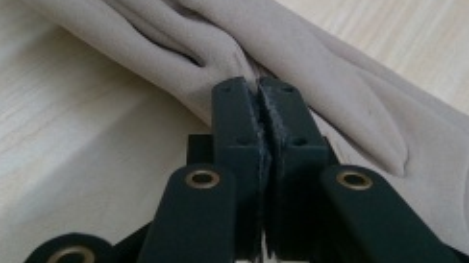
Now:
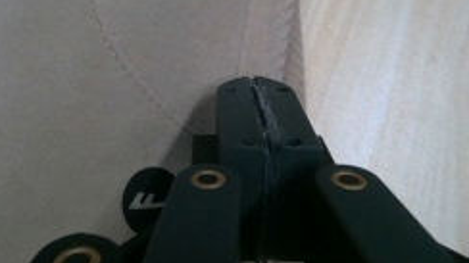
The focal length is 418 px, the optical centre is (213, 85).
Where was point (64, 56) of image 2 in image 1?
hidden
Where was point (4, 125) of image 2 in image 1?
hidden
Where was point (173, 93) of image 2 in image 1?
hidden
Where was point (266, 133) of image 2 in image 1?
on the gripper
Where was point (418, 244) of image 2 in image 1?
on the gripper
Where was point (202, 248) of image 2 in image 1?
on the gripper
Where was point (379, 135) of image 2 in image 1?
out of view
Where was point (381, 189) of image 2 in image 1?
on the gripper
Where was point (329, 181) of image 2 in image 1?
on the gripper
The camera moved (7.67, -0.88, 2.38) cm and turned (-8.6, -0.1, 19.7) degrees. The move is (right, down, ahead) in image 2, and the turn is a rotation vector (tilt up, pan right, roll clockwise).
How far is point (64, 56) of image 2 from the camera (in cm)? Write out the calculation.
Match in image 1: hidden, so can't triangulate
Estimated depth ~ 10.8 cm
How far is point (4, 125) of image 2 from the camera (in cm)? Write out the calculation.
Match in image 1: hidden, so can't triangulate
Estimated depth ~ 9.7 cm
